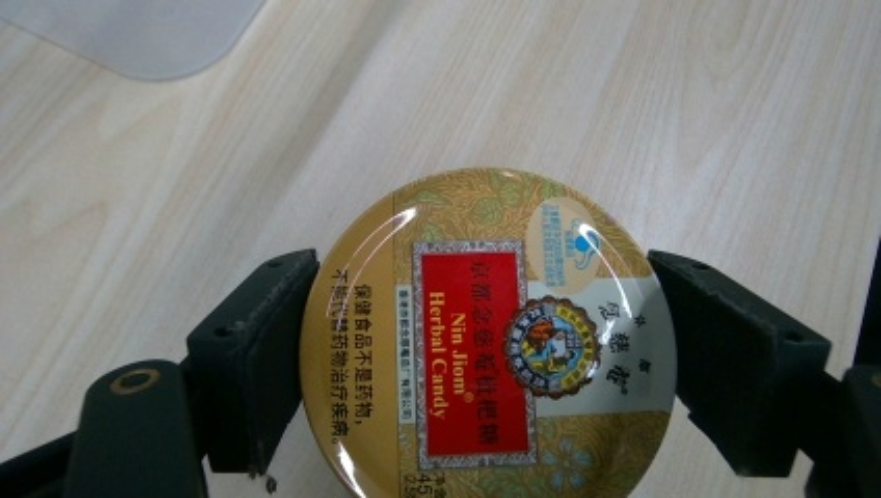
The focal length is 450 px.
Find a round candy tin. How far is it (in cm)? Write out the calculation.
Pixel: (487, 347)
Edge pixels: (304, 330), (672, 334)
Apparent size = sqrt((672 - 304)^2 + (334 - 330)^2) = 368 px
Actual size ≈ 6.1 cm
Distance from the camera = focal length * actual size / apparent size = 450 * 6.1 / 368 = 7.5 cm
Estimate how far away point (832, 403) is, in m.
0.06
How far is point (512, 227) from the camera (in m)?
0.08
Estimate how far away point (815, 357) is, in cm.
6.3
